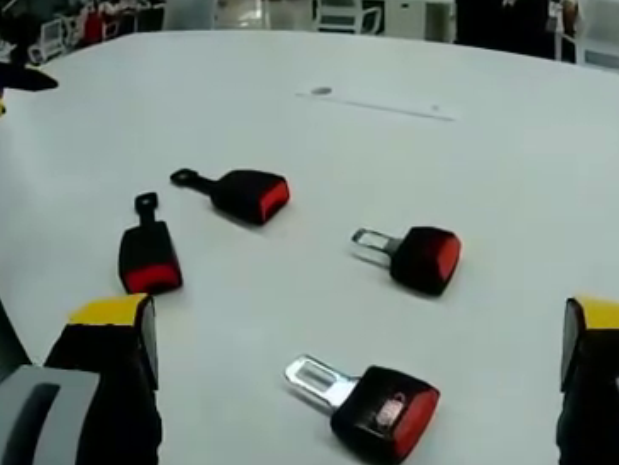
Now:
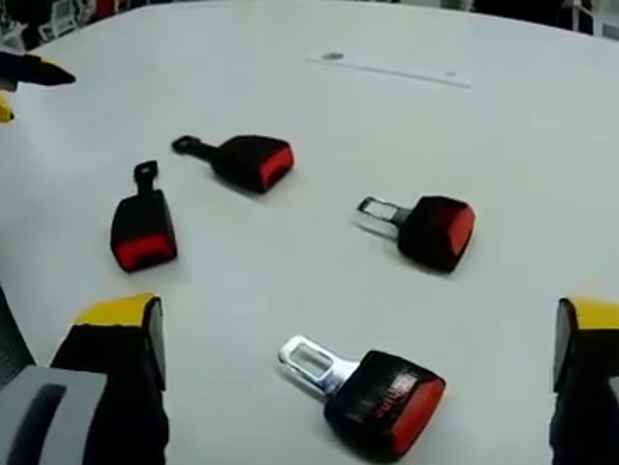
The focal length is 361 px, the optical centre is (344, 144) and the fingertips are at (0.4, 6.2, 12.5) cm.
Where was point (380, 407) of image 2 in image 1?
[382, 415]
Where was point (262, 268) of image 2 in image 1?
[264, 295]
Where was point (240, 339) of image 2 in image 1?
[245, 361]
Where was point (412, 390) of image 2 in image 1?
[410, 400]
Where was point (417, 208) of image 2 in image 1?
[407, 238]
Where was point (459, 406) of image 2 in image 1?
[455, 414]
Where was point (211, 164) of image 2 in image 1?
[210, 197]
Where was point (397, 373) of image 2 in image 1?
[396, 385]
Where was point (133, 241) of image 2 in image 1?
[140, 270]
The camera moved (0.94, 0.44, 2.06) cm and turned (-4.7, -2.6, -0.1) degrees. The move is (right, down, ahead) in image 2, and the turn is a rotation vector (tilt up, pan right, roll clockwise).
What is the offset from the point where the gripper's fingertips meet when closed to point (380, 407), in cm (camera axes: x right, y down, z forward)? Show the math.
Match in image 1: (382, 415)
Lens distortion: too large to triangulate
Estimated depth ≈ 13.9 cm
Right of the camera ≈ 1.7 cm
Down from the camera ≈ 12.6 cm
From the fingertips = (right, down, depth) − fingertips = (1.7, 12.6, 13.9) − (0.4, 6.2, 12.5) = (1.3, 6.4, 1.4) cm
Between the fingers? no
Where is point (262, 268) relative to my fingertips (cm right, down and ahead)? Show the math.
Match in image 1: (264, 295)
Lens distortion: too large to triangulate
Estimated depth ≈ 25.1 cm
Right of the camera ≈ -6.1 cm
Down from the camera ≈ 9.2 cm
From the fingertips = (right, down, depth) − fingertips = (-6.1, 9.2, 25.1) − (0.4, 6.2, 12.5) = (-6.5, 3.0, 12.6) cm
Between the fingers? no
